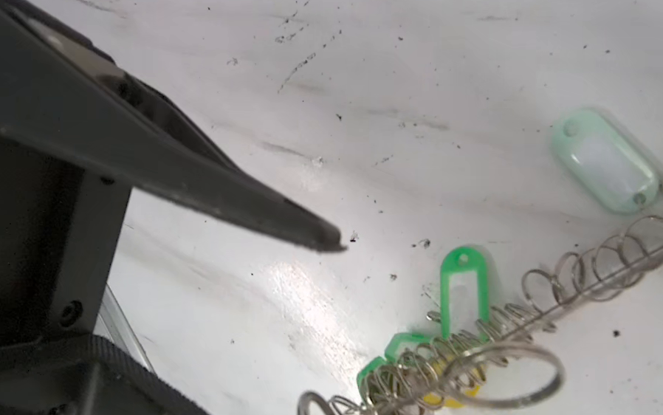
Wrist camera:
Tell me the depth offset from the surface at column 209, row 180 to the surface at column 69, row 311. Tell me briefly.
About 46 millimetres.

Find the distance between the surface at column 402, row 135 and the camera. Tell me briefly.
It's about 266 millimetres away.

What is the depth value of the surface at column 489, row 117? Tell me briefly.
That's 248 millimetres.

